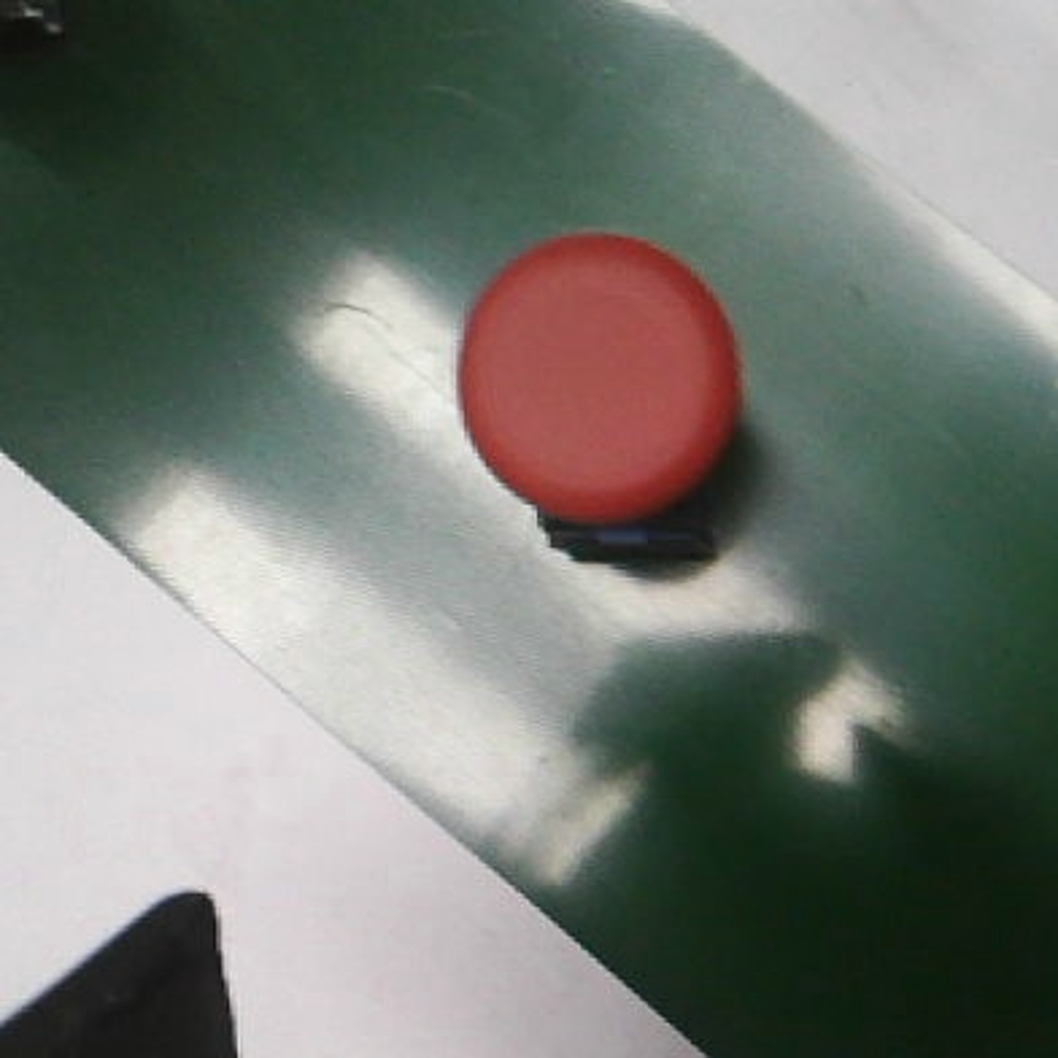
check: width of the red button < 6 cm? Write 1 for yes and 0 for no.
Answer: 1
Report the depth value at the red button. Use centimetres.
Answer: The range from the camera to the red button is 17.3 cm.
